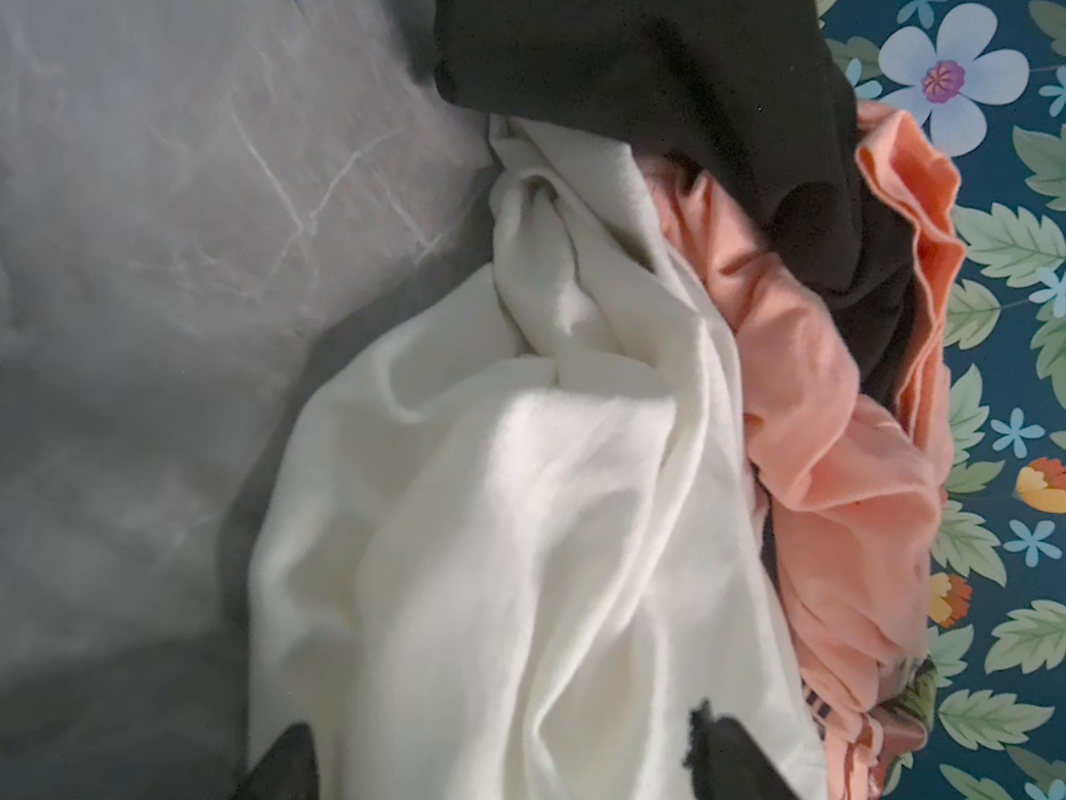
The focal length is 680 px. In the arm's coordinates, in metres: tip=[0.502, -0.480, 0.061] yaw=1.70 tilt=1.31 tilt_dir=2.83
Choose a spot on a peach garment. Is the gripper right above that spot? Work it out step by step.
Peach garment: pixel (855, 466)
Where the gripper would land: (514, 764)
Gap right in the image ≈ 0.095 m
Gap up in the image ≈ 0.070 m
Image right, in the arm's axes = (cos(yaw), sin(yaw)) = (cos(1.70), sin(1.70)) = (-0.129, 0.992)
Image up, in the arm's axes = (-sin(yaw), cos(yaw)) = (-0.992, -0.129)
Move = gap right × image right + gap up × image up = 0.095 × (-0.129, 0.992) + 0.070 × (-0.992, -0.129) = (-0.082, 0.085) m
Goal = tip + move = (0.502, -0.480) + (-0.082, 0.085) = (0.420, -0.395) m
Distance to move = √((-0.082)² + 0.085²) = 0.118 m
Lined up (within 0.02 m)? 0.118 ≥ 0.02, so no
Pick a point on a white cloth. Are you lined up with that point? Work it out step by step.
White cloth: pixel (514, 594)
Where the gripper would land: (514, 764)
Gap right in the image ≈ 0.006 m
Gap up in the image ≈ 0.024 m
Image right, in the arm's axes = (cos(yaw), sin(yaw)) = (cos(1.70), sin(1.70)) = (-0.129, 0.992)
Image up, in the arm's axes = (-sin(yaw), cos(yaw)) = (-0.992, -0.129)
Move = gap right × image right + gap up × image up = 0.006 × (-0.129, 0.992) + 0.024 × (-0.992, -0.129) = (-0.025, 0.003) m
Goal = tip + move = (0.502, -0.480) + (-0.025, 0.003) = (0.477, -0.477) m
Distance to move = √((-0.025)² + 0.003²) = 0.025 m
Lined up (within 0.02 m)? 0.025 ≥ 0.02, so no
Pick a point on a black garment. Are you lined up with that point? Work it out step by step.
Black garment: pixel (664, 48)
Where the gripper would land: (514, 764)
Gap right in the image ≈ 0.005 m
Gap up in the image ≈ 0.135 m
Image right, in the arm's axes = (cos(yaw), sin(yaw)) = (cos(1.70), sin(1.70)) = (-0.129, 0.992)
Image up, in the arm's axes = (-sin(yaw), cos(yaw)) = (-0.992, -0.129)
Move = gap right × image right + gap up × image up = 0.005 × (-0.129, 0.992) + 0.135 × (-0.992, -0.129) = (-0.135, -0.012) m
Goal = tip + move = (0.502, -0.480) + (-0.135, -0.012) = (0.367, -0.492) m
Distance to move = √((-0.135)² + (-0.012)²) = 0.136 m
Lined up (within 0.02 m)? 0.136 ≥ 0.02, so no
